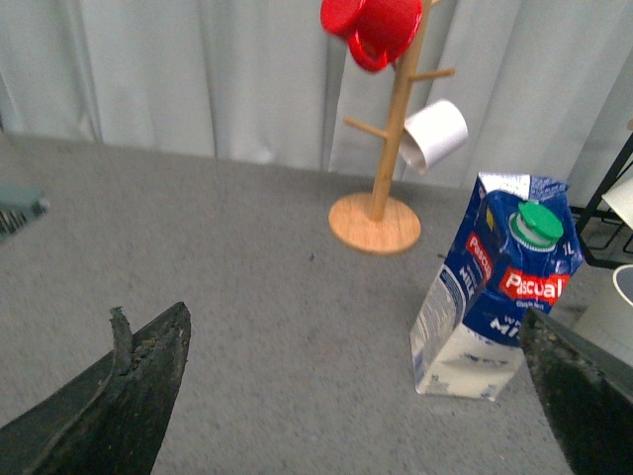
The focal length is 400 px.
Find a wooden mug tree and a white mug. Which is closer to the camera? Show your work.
Wooden mug tree: pixel (374, 223), depth ≈ 55.4 cm
White mug: pixel (436, 131), depth ≈ 46.6 cm
Comparison: 46.6 < 55.4
Closer to the camera: white mug
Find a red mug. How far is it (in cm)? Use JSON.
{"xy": [379, 29], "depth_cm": 35.5}
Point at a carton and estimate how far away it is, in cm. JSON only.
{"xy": [515, 254], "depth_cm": 25.1}
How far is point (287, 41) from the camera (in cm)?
55.3
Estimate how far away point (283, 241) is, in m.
0.525
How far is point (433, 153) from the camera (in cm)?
47.5
